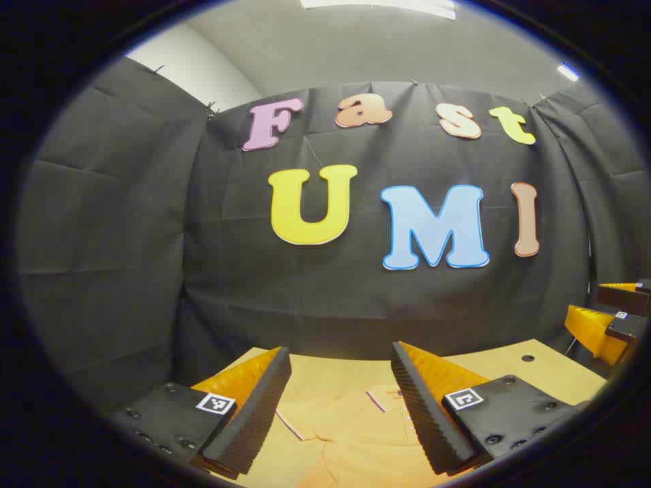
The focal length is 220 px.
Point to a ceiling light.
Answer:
(378,5)

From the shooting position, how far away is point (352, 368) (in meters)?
0.58

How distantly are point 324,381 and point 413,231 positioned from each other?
59.7cm

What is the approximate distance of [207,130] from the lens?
2.940ft

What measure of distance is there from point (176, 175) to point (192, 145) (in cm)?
22.2

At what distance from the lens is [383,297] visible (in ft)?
2.18

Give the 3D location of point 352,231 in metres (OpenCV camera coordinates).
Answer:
(0.090, -0.047, 0.709)

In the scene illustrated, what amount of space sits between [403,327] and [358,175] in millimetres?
612

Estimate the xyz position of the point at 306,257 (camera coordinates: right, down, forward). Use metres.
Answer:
(-0.067, 0.051, 0.739)

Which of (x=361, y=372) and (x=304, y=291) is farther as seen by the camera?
(x=304, y=291)

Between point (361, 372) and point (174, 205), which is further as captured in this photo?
point (174, 205)

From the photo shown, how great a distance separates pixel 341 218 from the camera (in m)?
0.72

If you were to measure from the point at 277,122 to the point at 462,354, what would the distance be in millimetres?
1297

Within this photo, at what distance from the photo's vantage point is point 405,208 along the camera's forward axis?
2.192 feet

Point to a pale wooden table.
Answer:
(541,369)

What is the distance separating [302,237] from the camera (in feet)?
2.45

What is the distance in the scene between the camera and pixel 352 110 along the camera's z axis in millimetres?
744

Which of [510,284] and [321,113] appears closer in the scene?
[510,284]

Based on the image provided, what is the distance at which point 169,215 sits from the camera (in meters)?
0.80
